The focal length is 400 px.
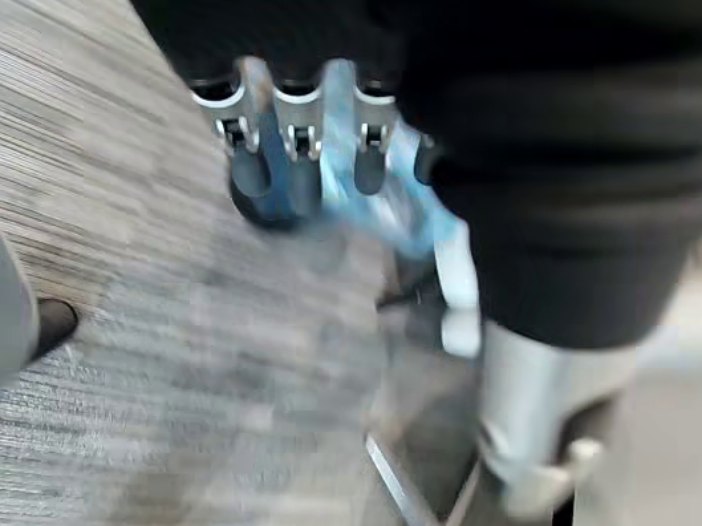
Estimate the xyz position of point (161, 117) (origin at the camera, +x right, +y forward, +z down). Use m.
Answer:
(-0.286, 0.617, -0.219)

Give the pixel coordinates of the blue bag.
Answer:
[398,210]

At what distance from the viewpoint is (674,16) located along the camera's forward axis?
4.1 centimetres

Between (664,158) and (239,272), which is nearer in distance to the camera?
(664,158)

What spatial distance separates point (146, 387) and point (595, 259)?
0.622 metres

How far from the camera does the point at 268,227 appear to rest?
69.7 centimetres

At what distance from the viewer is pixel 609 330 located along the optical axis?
0.062 m

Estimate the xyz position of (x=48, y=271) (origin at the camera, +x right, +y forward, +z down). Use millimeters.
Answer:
(-387, 518, 11)

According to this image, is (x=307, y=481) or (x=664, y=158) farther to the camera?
(x=307, y=481)

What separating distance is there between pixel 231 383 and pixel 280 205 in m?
0.287

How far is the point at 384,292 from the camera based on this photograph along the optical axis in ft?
2.684

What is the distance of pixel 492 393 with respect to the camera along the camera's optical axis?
7.9cm

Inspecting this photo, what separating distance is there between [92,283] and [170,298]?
99mm

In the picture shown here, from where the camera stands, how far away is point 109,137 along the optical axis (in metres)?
0.575

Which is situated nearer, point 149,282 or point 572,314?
point 572,314

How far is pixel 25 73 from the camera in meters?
0.533

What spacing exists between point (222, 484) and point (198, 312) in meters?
0.259

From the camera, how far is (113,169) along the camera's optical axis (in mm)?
573
